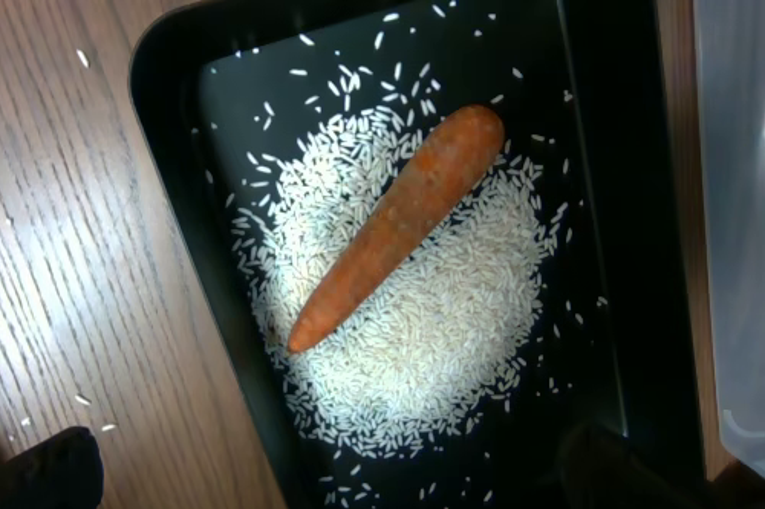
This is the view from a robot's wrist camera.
How big is the gap between the gripper tips and the carrot seen at column 449, row 165 (meters)? Leave out the unit. 0.133
left/right distance from the fingertips to the black tray seen at column 621, row 359
Measure in meters. Leave out the unit. Use signs: + is right. 0.151
If the gripper moves 0.092 m in the direction it points, is it still short of the black tray seen at column 621, row 359, or not? Yep.
